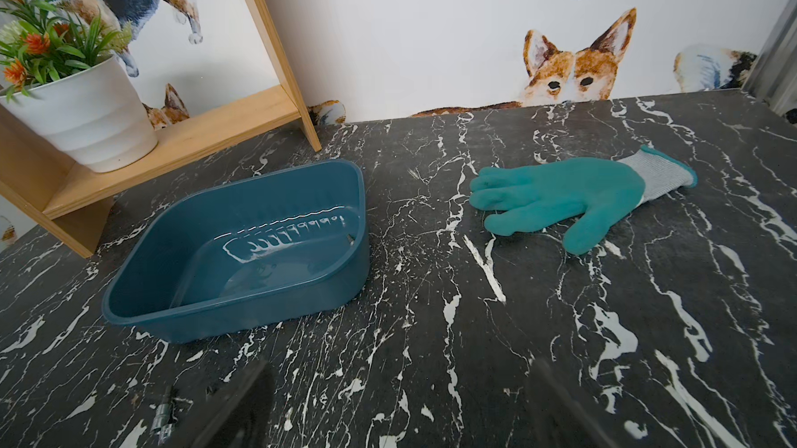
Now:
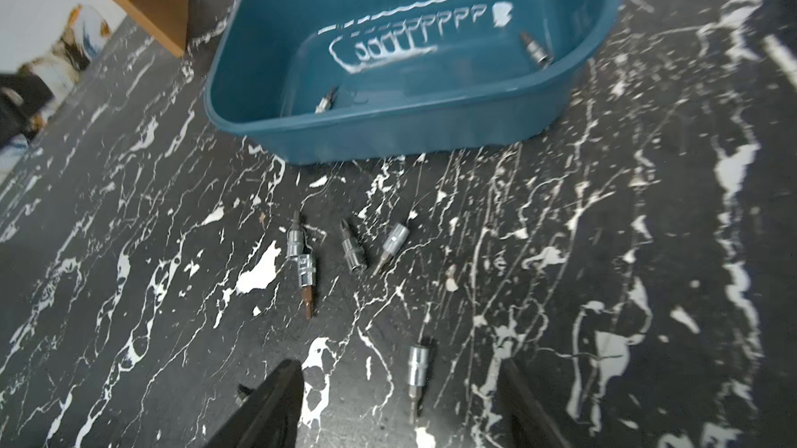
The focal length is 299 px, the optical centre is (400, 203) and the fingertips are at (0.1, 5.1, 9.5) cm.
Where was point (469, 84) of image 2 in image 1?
[314, 269]
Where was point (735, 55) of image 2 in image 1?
[451, 245]
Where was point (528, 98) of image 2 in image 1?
[334, 279]
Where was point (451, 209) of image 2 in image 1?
[295, 362]
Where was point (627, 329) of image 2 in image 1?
[396, 429]
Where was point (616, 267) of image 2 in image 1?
[393, 384]
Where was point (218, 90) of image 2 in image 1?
[118, 290]
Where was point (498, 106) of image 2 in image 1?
[324, 284]
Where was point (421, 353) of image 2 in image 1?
out of view
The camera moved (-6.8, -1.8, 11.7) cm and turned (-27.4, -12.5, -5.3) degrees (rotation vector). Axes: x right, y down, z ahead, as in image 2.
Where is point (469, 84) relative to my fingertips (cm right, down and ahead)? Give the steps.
In image 1: (314, 269)
Lens distortion: small
Corrected for the turn = (314, 269) rotated by (27.4, 12.5, 5.3) degrees = (383, 118)
Shift in x = 383 − 469 = -86 px
Pixels from centre = 383 − 400 = -17 px
Depth = (focal length × move right − pixels from centre × move ahead) / shift = (299 × (-6.8) − (-17) × 11.7) / (-86) = (-2033.2 − (-198.9)) / (-86) = -1834.3 / (-86) = 21.3 cm
Right of the camera ≈ 4.9 cm
Down from the camera ≈ -7.9 cm
Offset = (right, down, depth) − fingertips = (4.9, -7.9, 21.3) − (0.1, 5.1, 9.5) = (4.8, -13.0, 11.8) cm
If I closed now, would that point be between the fingertips? no
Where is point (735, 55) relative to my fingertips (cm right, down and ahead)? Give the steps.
In image 1: (451, 245)
Lens distortion: small
Corrected for the turn = (451, 245) rotated by (27.4, 12.5, 5.3) degrees = (530, 104)
Shift in x = 530 − 735 = -205 px
Pixels from centre = 530 − 400 = 130 px
Depth = (focal length × move right − pixels from centre × move ahead) / shift = (299 × (-6.8) − 130 × 11.7) / (-205) = (-2033.2 − 1521) / (-205) = -3554.2 / (-205) = 17.3 cm
Right of the camera ≈ 19.5 cm
Down from the camera ≈ -8.0 cm
Offset = (right, down, depth) − fingertips = (19.5, -8.0, 17.3) − (0.1, 5.1, 9.5) = (19.4, -13.1, 7.8) cm
If I closed now, would that point be between the fingertips? no
